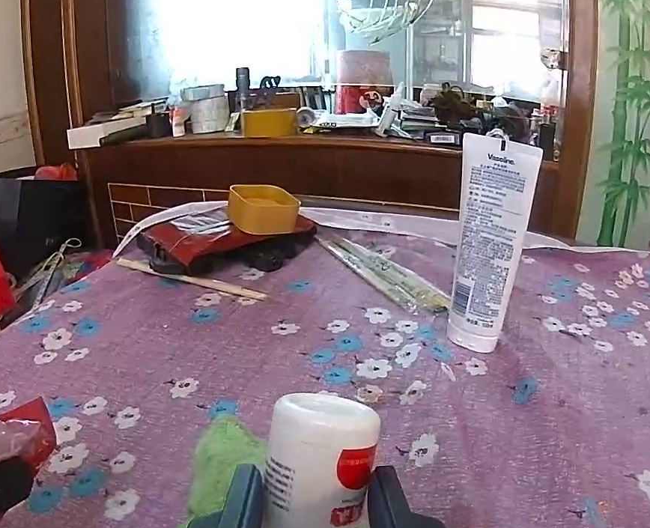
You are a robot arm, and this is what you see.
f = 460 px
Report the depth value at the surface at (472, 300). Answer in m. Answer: 0.327
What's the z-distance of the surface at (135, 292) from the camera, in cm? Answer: 42.5
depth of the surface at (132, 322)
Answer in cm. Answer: 37.4
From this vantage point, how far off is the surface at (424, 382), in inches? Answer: 11.5
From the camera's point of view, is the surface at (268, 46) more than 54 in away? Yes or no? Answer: No.
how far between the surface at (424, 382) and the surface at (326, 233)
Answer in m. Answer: 0.298
